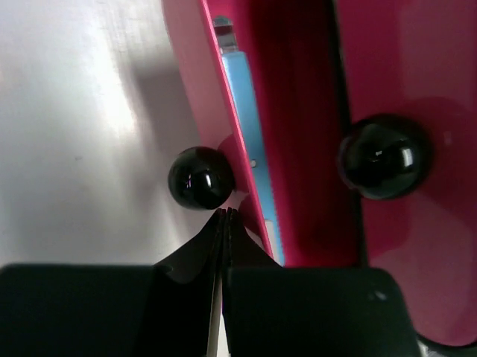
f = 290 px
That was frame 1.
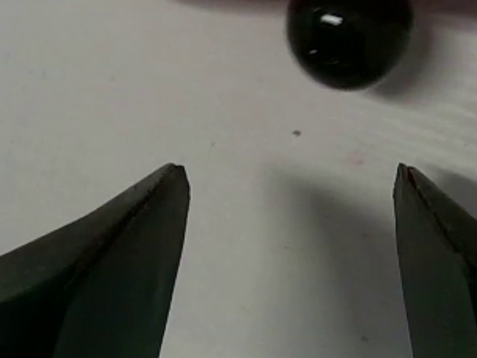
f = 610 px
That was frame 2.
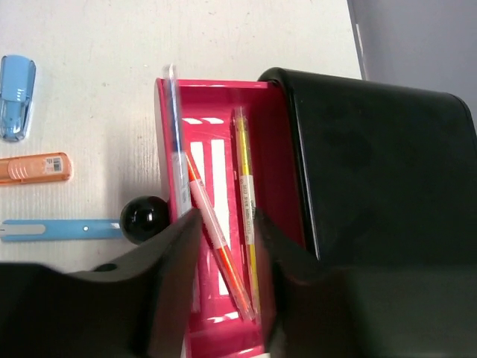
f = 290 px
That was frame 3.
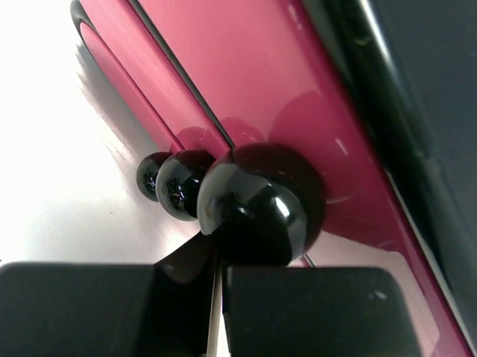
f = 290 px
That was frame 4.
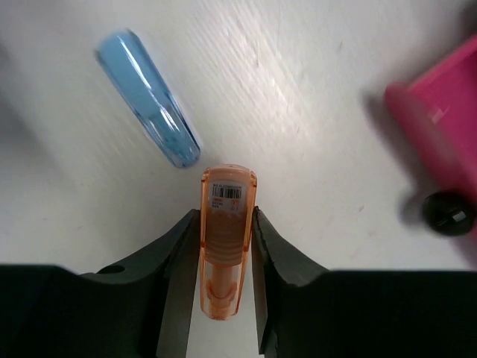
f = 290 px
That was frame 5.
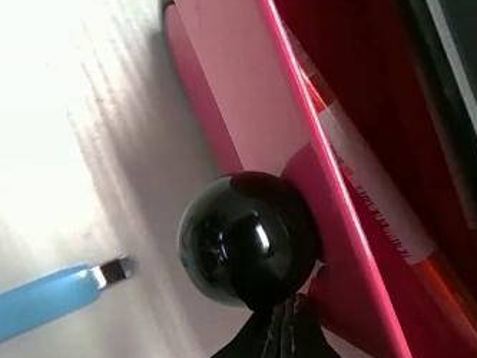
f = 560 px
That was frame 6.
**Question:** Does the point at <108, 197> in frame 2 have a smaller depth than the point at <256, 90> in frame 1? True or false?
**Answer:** False

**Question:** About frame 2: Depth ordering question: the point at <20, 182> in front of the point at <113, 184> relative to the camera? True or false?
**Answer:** False

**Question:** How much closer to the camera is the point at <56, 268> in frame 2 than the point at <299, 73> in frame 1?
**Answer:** 0.082 m

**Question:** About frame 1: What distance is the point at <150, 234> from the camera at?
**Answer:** 0.227 m

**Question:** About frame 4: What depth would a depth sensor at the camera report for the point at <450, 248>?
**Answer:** 0.062 m

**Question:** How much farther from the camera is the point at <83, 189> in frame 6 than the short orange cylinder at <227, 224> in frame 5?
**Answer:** 0.135 m

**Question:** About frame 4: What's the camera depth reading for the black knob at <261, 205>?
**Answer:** 0.068 m

